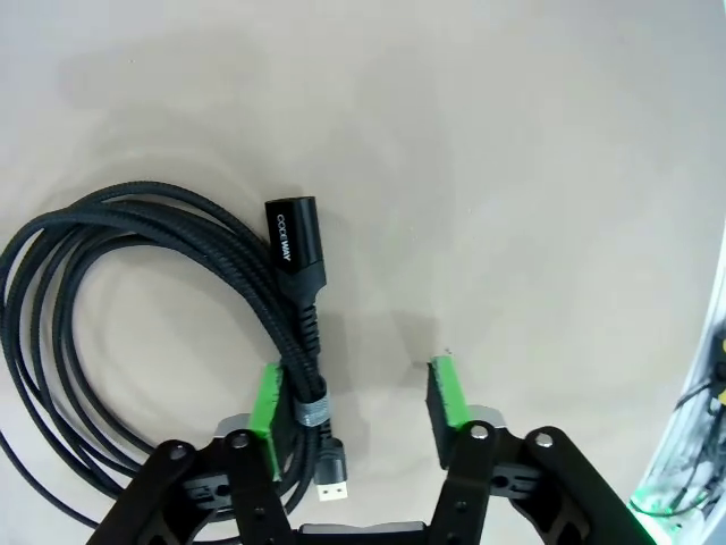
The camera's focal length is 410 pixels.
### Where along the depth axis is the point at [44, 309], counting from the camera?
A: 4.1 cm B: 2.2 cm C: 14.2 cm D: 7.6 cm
C

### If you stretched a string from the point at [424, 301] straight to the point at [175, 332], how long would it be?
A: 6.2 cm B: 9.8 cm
B

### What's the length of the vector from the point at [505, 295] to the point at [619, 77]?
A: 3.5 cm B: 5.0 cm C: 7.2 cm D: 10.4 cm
D

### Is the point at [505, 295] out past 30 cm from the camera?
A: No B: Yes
A

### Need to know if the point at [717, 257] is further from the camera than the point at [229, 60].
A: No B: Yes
B

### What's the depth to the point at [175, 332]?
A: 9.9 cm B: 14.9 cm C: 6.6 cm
B

